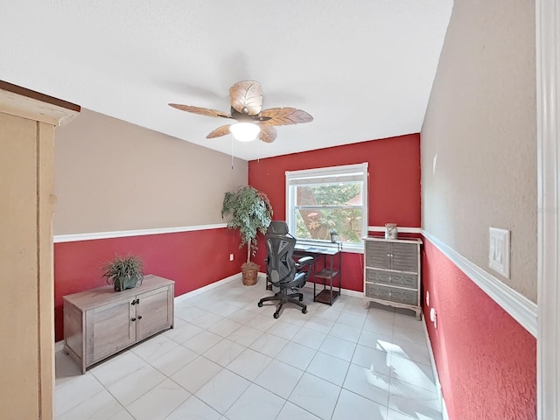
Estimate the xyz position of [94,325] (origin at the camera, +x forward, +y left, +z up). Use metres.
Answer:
(1.80, 1.57, -0.98)

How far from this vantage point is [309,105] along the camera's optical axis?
6.91 ft

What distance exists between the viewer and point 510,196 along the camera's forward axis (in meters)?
0.55

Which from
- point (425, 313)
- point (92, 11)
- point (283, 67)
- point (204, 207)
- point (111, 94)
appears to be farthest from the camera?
point (204, 207)

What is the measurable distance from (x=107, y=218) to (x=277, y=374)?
2360 mm

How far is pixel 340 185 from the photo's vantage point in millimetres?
3490

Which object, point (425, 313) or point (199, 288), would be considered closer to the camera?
point (425, 313)

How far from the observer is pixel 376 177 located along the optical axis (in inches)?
122

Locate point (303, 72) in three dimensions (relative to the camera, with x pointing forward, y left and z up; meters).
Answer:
(1.59, -0.17, 1.03)

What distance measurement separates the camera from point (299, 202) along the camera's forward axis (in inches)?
153

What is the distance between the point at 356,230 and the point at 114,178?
10.8ft

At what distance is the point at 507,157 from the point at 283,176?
343 cm

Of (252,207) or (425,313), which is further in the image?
(252,207)

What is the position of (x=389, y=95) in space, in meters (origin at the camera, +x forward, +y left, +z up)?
(1.91, -0.99, 1.03)

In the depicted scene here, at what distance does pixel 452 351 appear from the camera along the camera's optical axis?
1.18 m

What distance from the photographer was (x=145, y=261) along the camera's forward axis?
2.70m

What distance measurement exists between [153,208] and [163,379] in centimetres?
190

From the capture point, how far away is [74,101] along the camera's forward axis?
2080 mm

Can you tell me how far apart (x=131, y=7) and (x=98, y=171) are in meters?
1.79

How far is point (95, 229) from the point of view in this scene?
228 cm

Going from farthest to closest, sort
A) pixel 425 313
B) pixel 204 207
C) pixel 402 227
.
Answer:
pixel 204 207 > pixel 402 227 > pixel 425 313

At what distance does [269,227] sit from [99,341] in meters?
2.07

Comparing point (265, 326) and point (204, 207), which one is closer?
point (265, 326)
